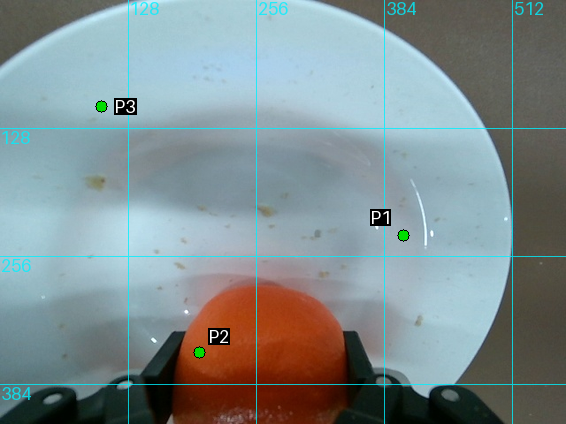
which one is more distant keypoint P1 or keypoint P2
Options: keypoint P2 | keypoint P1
keypoint P1
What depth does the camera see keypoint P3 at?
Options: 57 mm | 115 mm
115 mm
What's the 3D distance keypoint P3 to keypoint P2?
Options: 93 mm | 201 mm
93 mm
